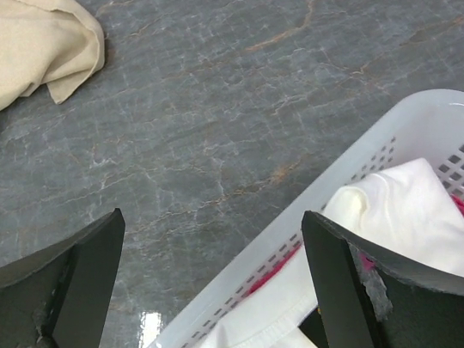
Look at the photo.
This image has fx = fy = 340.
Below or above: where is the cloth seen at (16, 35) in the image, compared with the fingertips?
above
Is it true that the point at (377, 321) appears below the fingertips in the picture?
yes
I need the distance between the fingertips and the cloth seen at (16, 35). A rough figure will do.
17in
